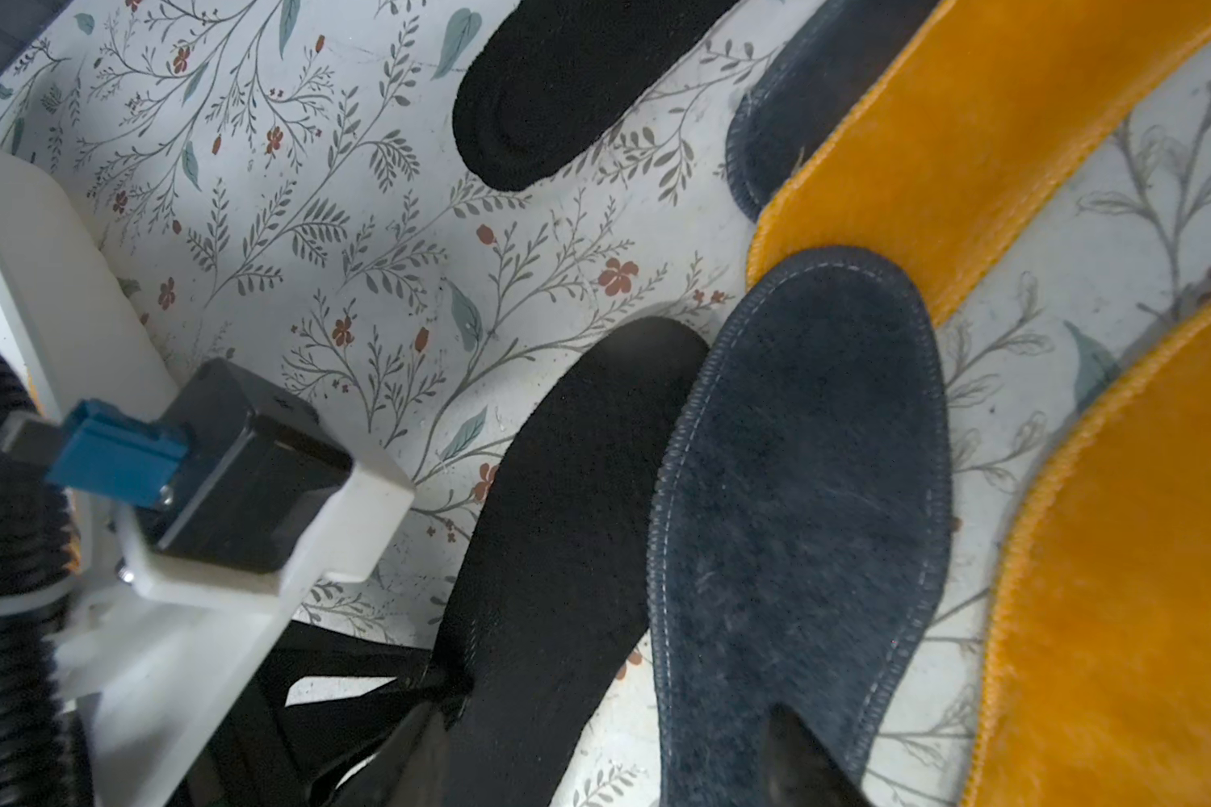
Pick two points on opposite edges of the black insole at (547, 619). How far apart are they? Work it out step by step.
Physical size ≈ 6.9 cm
Edges: (455, 586), (631, 650)
Apparent size = √((631 − 455)² + (650 − 586)²) = 187 px
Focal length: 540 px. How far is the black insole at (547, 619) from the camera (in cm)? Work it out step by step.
Distance from the camera = focal length × physical size ÷ apparent size = 540 × 6.9 ÷ 187 = 19.9 cm
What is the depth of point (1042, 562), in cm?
14.2
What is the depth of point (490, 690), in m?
0.20
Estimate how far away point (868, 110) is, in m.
0.16
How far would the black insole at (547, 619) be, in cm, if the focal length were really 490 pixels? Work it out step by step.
Distance from the camera = focal length × physical size ÷ apparent size = 490 × 6.9 ÷ 187 = 18.1 cm
